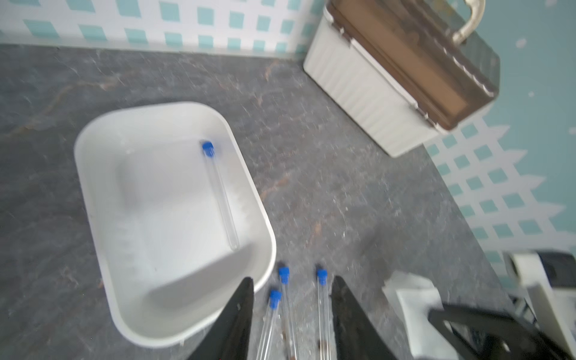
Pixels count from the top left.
<question>Were the test tube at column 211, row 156 dragged directly away from the gripper, would it drift left or right in this view?</question>
<answer>left</answer>
<question>Which image half, right or left, should the arm drop a lid in so it is on the other side from the part of the white cloth at column 412, row 295?</question>
<answer>left</answer>
